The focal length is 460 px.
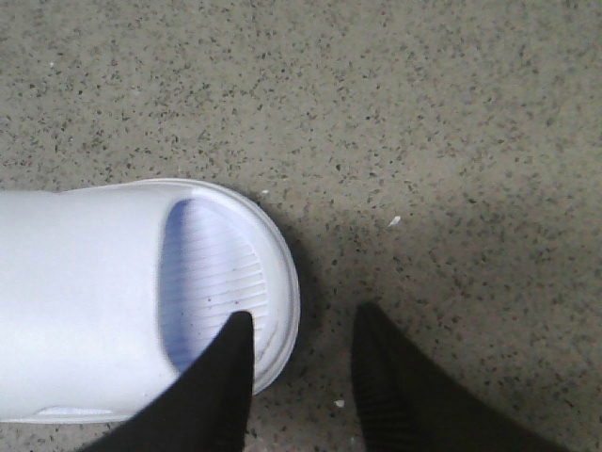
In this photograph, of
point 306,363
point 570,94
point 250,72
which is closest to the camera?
point 306,363

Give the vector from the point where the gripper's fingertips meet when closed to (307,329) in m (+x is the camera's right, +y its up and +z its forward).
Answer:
(0.000, -0.016, 0.079)

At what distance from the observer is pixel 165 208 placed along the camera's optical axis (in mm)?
185

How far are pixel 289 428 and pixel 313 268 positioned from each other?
65 mm

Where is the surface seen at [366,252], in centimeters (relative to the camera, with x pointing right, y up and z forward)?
(2.7, -1.6, 20.3)

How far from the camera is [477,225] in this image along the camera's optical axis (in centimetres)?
20.0

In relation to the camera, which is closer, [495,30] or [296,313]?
[296,313]

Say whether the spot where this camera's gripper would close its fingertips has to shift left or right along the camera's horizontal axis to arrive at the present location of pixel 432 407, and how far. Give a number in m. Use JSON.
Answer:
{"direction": "right", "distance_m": 0.019}

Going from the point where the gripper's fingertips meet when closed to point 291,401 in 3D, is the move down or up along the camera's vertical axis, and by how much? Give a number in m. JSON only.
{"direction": "down", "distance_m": 0.043}

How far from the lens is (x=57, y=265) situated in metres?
0.17

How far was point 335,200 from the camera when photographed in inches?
8.40

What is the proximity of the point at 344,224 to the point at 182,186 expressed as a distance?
73mm

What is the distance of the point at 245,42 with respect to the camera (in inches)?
9.93

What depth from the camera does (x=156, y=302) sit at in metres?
0.17

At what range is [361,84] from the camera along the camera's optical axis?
0.763 ft

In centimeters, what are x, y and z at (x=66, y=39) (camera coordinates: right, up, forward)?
(-13.9, 10.3, 27.1)

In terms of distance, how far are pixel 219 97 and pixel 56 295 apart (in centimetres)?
12.7

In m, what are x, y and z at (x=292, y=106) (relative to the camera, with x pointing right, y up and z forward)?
(-0.006, 0.055, 0.234)

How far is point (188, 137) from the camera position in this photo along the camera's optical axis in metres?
0.24

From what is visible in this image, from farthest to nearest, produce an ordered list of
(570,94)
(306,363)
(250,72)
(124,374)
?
1. (250,72)
2. (570,94)
3. (306,363)
4. (124,374)

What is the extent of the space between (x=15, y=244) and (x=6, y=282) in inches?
0.58

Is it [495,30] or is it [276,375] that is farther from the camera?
[495,30]

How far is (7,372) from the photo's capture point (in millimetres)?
153

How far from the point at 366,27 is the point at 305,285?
140 mm

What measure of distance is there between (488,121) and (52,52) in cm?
24.3

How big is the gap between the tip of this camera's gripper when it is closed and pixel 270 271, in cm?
6.4
